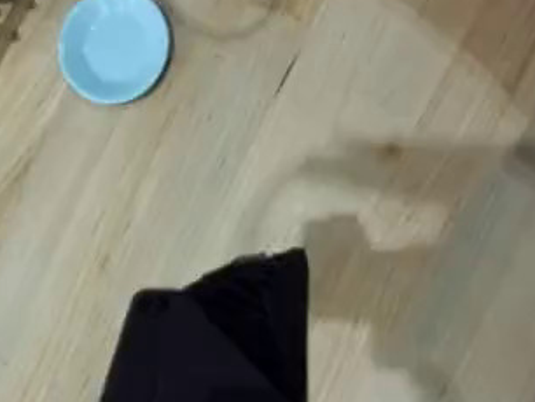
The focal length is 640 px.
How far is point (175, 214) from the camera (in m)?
0.426
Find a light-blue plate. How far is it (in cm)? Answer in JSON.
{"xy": [114, 37], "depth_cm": 43.1}
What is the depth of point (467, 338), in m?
0.392
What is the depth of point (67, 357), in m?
0.435
